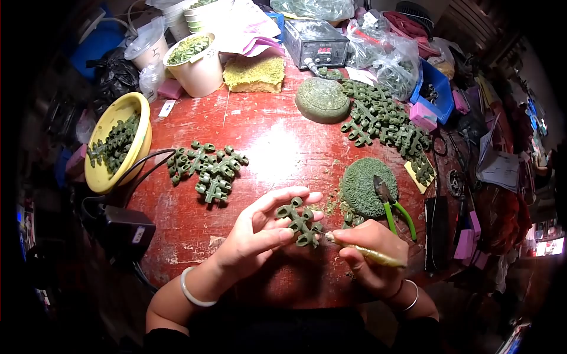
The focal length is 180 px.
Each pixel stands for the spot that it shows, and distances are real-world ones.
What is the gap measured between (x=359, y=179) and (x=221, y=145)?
0.841ft

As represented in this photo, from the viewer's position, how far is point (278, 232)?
18.3 cm

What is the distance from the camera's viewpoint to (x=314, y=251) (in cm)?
28.7

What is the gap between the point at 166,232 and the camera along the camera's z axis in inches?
10.85

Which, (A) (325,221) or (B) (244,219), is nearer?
(B) (244,219)

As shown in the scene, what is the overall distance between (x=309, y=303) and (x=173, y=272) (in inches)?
10.20

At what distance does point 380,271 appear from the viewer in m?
0.173

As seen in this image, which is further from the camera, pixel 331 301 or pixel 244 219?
pixel 331 301

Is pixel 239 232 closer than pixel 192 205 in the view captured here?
Yes

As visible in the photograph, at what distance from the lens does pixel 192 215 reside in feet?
0.945

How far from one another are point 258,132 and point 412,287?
1.322 feet

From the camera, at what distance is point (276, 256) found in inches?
11.14

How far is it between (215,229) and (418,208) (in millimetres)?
396

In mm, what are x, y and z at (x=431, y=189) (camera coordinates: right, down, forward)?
(313, 9, 322)

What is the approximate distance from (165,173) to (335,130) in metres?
0.348

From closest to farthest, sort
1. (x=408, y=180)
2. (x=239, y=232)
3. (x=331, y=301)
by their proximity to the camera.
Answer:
1. (x=239, y=232)
2. (x=331, y=301)
3. (x=408, y=180)

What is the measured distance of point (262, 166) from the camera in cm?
31.3

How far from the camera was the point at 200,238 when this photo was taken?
281 mm

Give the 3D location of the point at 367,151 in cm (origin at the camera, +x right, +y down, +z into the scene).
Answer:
(14.8, -6.7, 33.0)

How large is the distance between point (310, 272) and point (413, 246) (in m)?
0.218

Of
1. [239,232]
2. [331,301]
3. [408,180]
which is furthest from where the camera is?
[408,180]

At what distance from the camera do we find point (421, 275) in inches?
10.82

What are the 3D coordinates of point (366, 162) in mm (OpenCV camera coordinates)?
(132, -40, 301)
